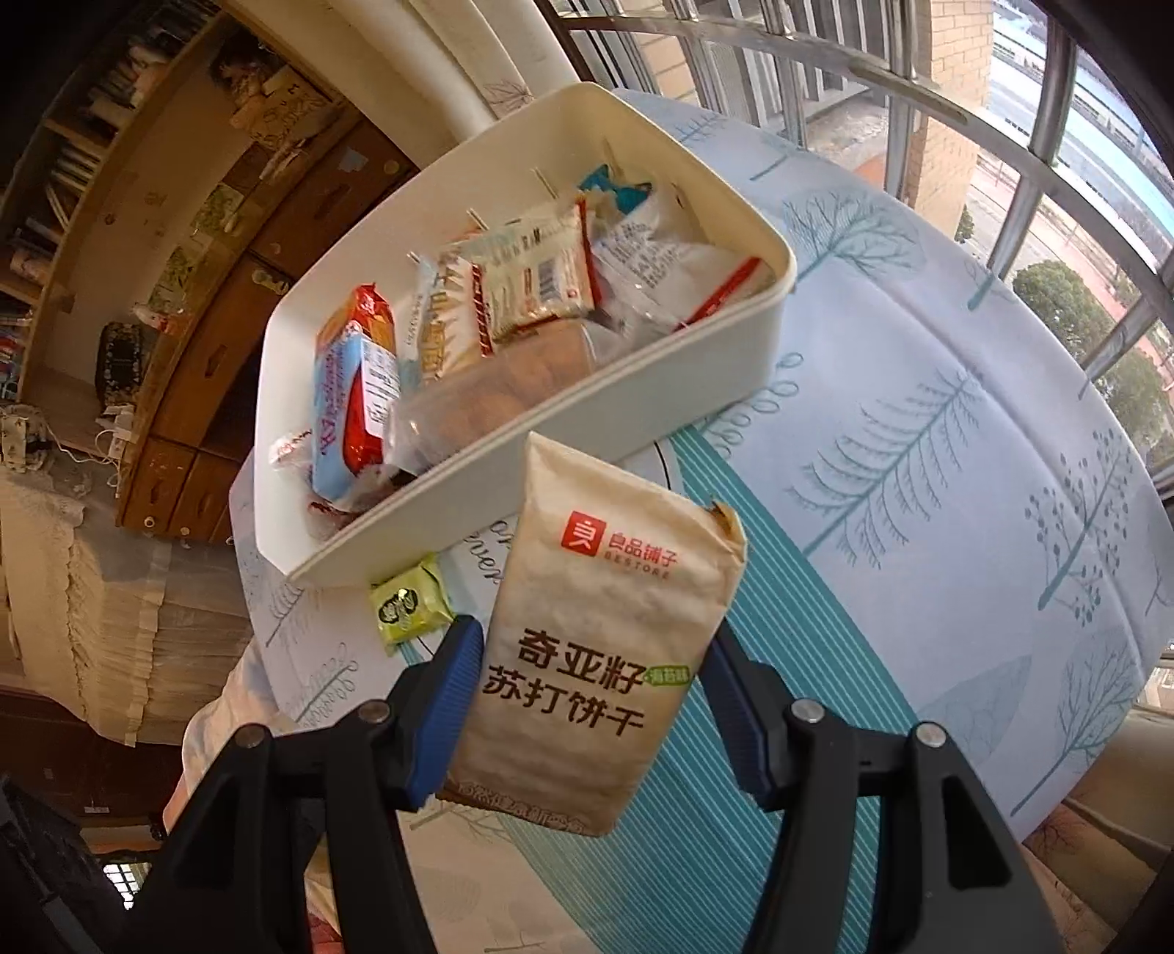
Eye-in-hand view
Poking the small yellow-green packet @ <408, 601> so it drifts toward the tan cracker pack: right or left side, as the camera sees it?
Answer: Left
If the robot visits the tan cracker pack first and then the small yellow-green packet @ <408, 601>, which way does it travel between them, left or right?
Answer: Left
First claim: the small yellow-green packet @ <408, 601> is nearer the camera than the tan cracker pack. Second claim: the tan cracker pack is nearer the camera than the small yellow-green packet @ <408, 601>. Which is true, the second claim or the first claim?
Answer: The second claim
